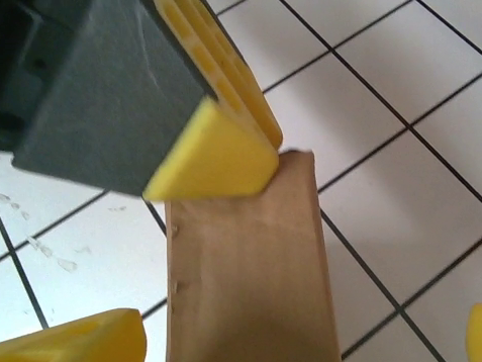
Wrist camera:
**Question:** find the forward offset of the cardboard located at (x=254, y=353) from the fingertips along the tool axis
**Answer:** 0.8 cm

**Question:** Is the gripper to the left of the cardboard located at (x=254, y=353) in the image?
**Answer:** No

